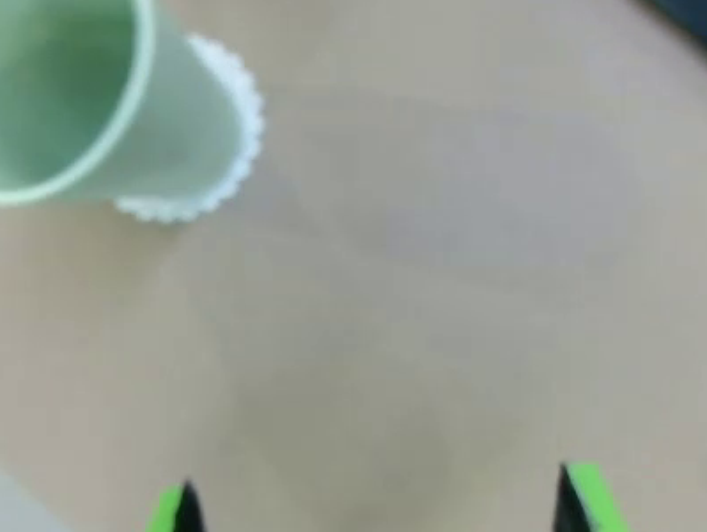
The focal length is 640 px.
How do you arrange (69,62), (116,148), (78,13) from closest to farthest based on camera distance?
(116,148)
(78,13)
(69,62)

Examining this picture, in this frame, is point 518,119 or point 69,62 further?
point 518,119

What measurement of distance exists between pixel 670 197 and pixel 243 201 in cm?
22.5

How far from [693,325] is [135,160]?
288 mm

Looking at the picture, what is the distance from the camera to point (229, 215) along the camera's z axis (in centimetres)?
32.8

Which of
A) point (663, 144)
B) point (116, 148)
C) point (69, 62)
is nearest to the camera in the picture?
point (116, 148)

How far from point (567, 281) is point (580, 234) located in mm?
24

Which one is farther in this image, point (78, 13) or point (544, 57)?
point (544, 57)

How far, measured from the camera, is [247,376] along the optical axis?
33.0 centimetres

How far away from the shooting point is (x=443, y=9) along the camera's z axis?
0.32 meters

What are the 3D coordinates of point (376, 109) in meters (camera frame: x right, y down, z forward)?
(0.012, -0.079, 0.322)

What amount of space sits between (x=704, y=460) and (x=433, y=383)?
16.6 cm

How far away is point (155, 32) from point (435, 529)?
280 millimetres

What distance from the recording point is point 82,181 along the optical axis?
176 mm

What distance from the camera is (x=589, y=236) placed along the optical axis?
31.9cm

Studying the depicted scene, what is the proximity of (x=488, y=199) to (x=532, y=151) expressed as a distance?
0.03 m

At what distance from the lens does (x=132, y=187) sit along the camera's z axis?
0.746ft

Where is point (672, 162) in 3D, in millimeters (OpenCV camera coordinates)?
(170, -55, 315)

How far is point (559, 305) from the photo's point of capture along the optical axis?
1.053 feet

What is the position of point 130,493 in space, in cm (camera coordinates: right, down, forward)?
(-12.6, 12.9, 33.7)

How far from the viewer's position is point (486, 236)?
12.66 inches

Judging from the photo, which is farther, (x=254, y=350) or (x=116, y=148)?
(x=254, y=350)

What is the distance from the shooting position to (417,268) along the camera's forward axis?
12.76 inches
